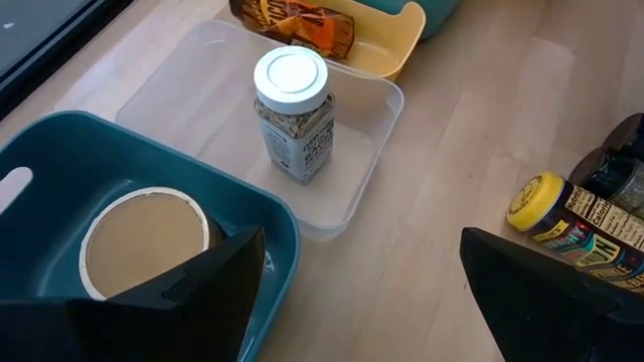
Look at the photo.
> From where this photo was taken, how far away is the teal tray at (40, 151)?
It's roughly 0.225 m from the lens.
> Do you need to move left to be aligned with the teal tray at (40, 151)? Answer yes or no.
Yes.
